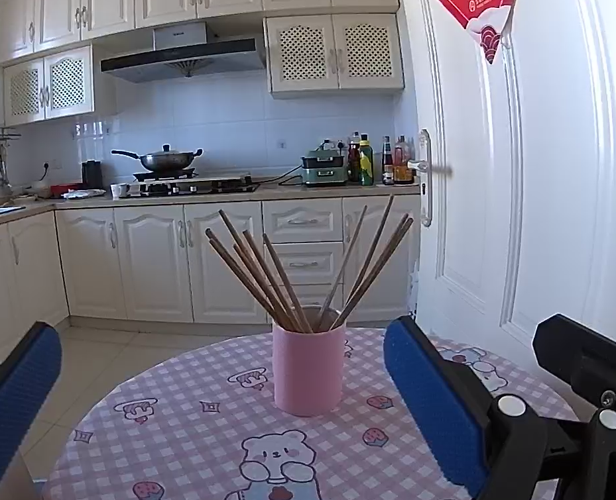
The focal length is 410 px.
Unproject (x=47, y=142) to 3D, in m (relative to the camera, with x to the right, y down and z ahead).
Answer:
(-1.825, -0.745, 2.402)

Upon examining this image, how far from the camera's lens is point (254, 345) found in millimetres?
609

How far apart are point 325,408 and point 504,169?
20.76 inches

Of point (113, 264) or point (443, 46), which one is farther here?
point (113, 264)

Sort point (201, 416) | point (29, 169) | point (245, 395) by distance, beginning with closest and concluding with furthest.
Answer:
point (201, 416), point (245, 395), point (29, 169)

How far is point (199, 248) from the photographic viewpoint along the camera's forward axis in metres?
2.04

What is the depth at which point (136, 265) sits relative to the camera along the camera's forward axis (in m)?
2.07

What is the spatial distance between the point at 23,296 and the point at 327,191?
1.63 m

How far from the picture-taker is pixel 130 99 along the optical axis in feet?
7.70

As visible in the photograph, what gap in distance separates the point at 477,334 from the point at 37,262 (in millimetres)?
2044

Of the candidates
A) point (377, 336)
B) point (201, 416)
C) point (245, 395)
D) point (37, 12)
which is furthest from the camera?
point (37, 12)

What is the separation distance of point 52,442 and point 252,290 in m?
1.32

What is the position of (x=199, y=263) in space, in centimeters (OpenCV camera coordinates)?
(-55.4, 7.5, 206.7)

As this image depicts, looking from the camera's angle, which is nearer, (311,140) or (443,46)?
(443,46)

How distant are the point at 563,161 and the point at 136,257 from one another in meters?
2.02

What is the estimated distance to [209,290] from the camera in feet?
6.91

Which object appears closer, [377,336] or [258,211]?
[377,336]

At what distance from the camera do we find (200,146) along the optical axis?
2421 mm

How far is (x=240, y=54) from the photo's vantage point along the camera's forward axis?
6.368 ft

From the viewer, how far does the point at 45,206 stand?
6.186 ft

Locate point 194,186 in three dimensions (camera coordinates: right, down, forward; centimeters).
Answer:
(-60.3, -34.0, 211.4)

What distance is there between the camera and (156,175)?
7.211 ft

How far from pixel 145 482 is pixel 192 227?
1.79m
